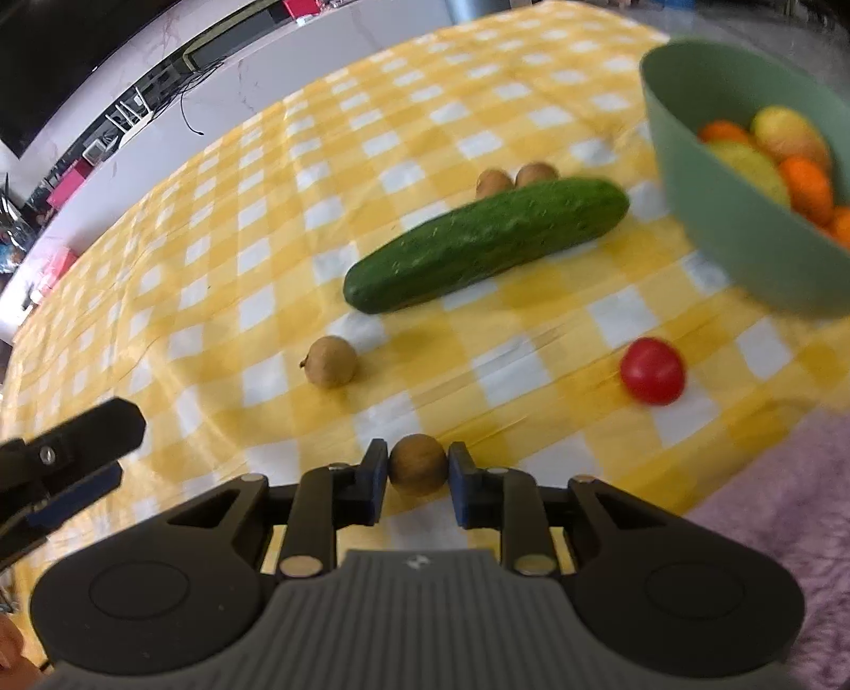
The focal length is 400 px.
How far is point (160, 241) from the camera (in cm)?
33.9
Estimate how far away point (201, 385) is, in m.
0.23
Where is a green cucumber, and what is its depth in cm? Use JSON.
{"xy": [486, 244], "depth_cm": 17.9}
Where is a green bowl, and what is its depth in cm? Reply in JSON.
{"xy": [733, 234], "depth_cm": 12.1}
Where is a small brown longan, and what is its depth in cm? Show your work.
Pixel: (417, 465)
Edges: (416, 433), (419, 495)
Apparent size = sqrt((419 - 416)^2 + (495 - 433)^2) = 62 px
Real size: about 2.1 cm
Distance from the camera = focal length * real size / apparent size = 400 * 2.1 / 62 = 13.5 cm
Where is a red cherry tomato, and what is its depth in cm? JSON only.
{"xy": [652, 370], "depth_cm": 13.9}
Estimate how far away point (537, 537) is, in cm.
6.5
